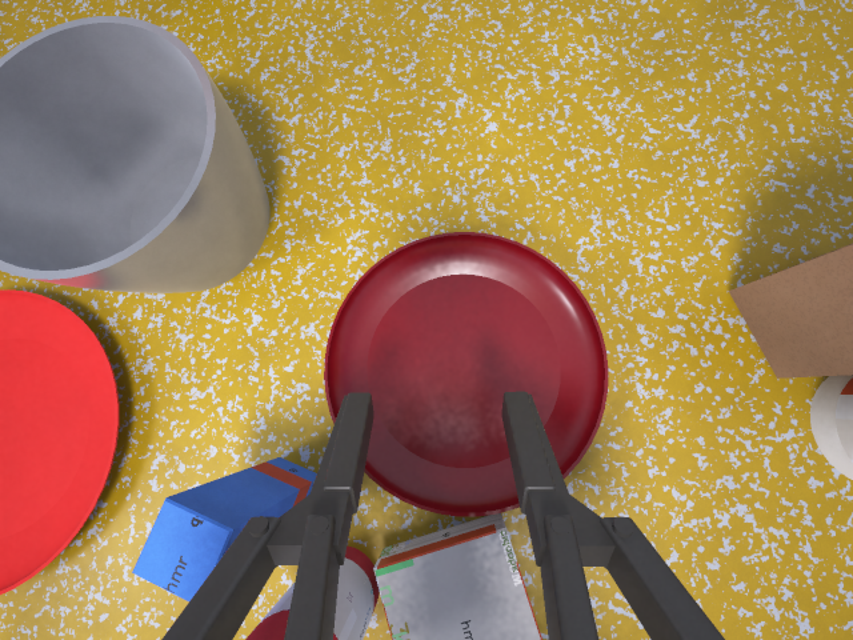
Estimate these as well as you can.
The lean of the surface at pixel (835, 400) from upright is 1 deg.
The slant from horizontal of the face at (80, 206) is 77 deg.
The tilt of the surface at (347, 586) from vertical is 0 deg.
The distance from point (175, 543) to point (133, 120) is 245 mm.
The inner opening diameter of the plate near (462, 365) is 152 mm.
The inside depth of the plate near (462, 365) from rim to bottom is 16 mm.
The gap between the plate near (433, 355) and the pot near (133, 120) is 67 mm.
